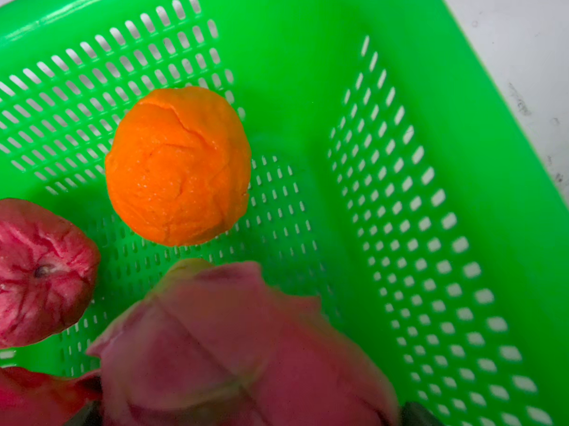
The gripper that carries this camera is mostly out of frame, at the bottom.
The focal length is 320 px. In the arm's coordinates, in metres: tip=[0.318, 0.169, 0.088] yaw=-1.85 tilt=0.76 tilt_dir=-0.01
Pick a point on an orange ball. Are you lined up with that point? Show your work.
Orange ball: at (178, 164)
Where the gripper would land, going straight down: (287, 382)
Offset right in the picture: about -0.034 m
Offset up in the picture: about 0.086 m
Picture right, in the arm's axes = (cos(yaw), sin(yaw)) = (cos(-1.85), sin(-1.85)) = (-0.276, -0.961)
Picture up, in the arm's axes = (-sin(yaw), cos(yaw)) = (0.961, -0.276)
Move = offset right * picture right + offset up * picture up = -0.034 * (-0.276, -0.961) + 0.086 * (0.961, -0.276) = (0.092, 0.009) m
Goal = tip + move = (0.318, 0.169) + (0.092, 0.009) = (0.410, 0.178) m
Distance to move = sqrt(0.092^2 + 0.009^2) = 0.092 m
Lined up (within 0.02 m)? 0.092 >= 0.02, so no
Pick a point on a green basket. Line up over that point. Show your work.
Green basket: at (534, 206)
Where the gripper would land, going straight down: (287, 382)
Offset right in the picture: about 0.074 m
Offset up in the picture: about 0.053 m
Picture right, in the arm's axes = (cos(yaw), sin(yaw)) = (cos(-1.85), sin(-1.85)) = (-0.276, -0.961)
Picture up, in the arm's axes = (-sin(yaw), cos(yaw)) = (0.961, -0.276)
Move = offset right * picture right + offset up * picture up = 0.074 * (-0.276, -0.961) + 0.053 * (0.961, -0.276) = (0.031, -0.086) m
Goal = tip + move = (0.318, 0.169) + (0.031, -0.086) = (0.349, 0.083) m
Distance to move = sqrt(0.031^2 + (-0.086)^2) = 0.091 m
Already lined up (within 0.02 m)? 0.091 >= 0.02, so no
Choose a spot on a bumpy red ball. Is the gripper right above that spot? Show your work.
Bumpy red ball: at (18, 272)
Where the gripper would land, going straight down: (287, 382)
Offset right in the picture: about -0.117 m
Offset up in the picture: about 0.048 m
Picture right, in the arm's axes = (cos(yaw), sin(yaw)) = (cos(-1.85), sin(-1.85)) = (-0.276, -0.961)
Picture up, in the arm's axes = (-sin(yaw), cos(yaw)) = (0.961, -0.276)
Move = offset right * picture right + offset up * picture up = -0.117 * (-0.276, -0.961) + 0.048 * (0.961, -0.276) = (0.078, 0.099) m
Goal = tip + move = (0.318, 0.169) + (0.078, 0.099) = (0.396, 0.268) m
Distance to move = sqrt(0.078^2 + 0.099^2) = 0.126 m
Lined up (within 0.02 m)? 0.126 >= 0.02, so no
